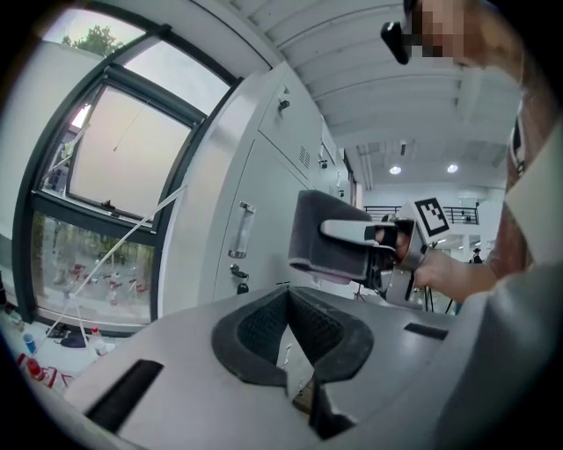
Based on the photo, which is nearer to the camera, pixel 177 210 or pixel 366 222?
pixel 366 222

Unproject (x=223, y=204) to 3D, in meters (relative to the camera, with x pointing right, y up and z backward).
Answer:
(-0.105, 0.035, -0.219)

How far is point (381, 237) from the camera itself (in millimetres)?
149

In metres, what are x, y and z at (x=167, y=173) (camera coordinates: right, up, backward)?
(-0.746, 0.329, -0.669)

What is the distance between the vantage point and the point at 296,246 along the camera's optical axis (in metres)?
0.167

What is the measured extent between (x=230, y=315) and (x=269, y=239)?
25.2cm

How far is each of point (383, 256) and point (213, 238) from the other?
26.4 cm

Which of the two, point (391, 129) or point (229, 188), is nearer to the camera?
point (229, 188)

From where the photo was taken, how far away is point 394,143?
3.403m

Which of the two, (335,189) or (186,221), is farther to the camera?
(335,189)

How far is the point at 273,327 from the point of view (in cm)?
8.2

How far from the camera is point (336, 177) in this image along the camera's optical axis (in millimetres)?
729

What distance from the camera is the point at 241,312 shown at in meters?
0.067

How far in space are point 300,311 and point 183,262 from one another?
1.008 ft

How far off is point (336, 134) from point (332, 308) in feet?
6.900

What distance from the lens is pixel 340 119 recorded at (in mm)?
1466

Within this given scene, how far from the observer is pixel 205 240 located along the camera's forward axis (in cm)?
20.3
